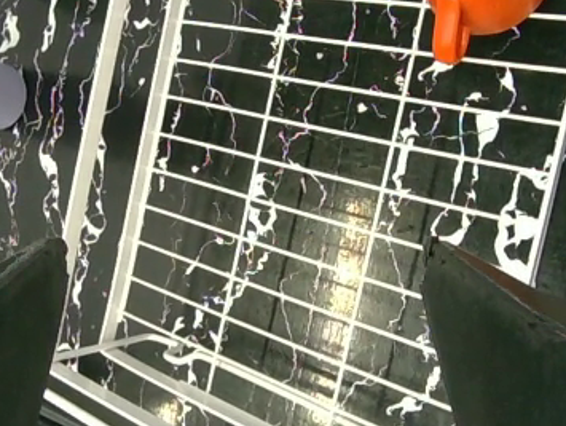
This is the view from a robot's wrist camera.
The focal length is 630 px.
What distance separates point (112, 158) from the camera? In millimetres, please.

508 mm.

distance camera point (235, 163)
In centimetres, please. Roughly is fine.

45 cm.

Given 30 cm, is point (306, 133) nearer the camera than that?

Nope.

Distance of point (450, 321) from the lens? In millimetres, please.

132 mm.

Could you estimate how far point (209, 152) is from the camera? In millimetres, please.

464 mm.

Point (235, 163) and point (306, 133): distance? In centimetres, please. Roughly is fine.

6 cm.

